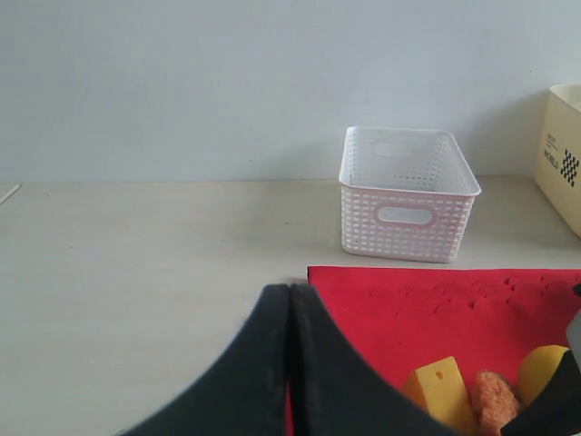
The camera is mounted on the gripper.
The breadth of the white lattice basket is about 13 cm.
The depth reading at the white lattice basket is 47 cm.
